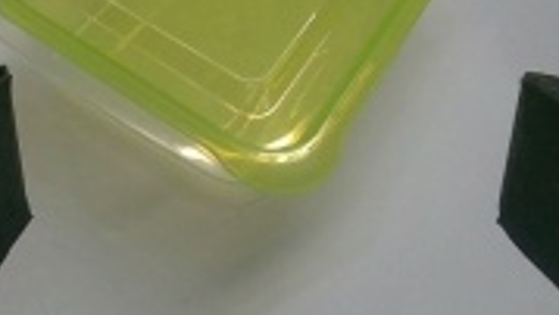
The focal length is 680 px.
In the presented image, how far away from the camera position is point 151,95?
0.167m

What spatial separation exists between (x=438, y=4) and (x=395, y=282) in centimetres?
12.4

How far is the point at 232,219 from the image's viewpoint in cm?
20.8

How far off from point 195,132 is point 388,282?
0.278 ft

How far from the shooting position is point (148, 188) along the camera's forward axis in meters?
0.206

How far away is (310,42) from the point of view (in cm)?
18.9

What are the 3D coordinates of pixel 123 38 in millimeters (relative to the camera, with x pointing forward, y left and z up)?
(176, 42, 32)

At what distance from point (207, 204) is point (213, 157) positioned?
0.165 ft

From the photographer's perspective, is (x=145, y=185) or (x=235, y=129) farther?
(x=145, y=185)

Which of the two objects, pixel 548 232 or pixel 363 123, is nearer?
pixel 548 232

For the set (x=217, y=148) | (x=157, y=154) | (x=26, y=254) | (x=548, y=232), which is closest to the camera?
(x=548, y=232)

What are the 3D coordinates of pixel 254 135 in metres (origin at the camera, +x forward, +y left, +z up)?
(0.167, 0.007, 0.006)

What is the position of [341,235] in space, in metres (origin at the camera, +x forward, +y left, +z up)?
(0.216, -0.019, -0.024)

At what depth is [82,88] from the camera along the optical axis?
0.552ft

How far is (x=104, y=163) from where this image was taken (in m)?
0.206

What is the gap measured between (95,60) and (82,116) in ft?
0.159

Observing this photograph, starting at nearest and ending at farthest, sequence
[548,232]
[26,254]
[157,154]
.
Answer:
[548,232], [26,254], [157,154]

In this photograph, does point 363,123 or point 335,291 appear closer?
point 335,291

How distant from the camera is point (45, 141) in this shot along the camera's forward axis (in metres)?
0.205

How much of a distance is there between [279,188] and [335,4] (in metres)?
0.065

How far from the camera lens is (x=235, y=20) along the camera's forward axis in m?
0.189

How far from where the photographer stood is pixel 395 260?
0.216 m

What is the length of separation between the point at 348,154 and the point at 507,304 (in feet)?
0.222
